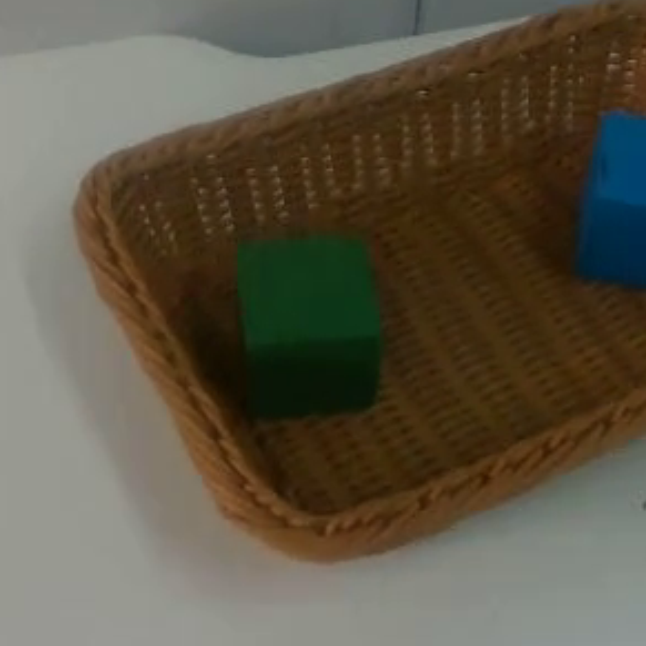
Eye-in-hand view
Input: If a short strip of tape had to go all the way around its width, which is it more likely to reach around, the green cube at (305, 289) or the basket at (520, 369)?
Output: The green cube
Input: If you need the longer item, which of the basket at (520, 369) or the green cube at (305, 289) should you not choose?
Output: The green cube
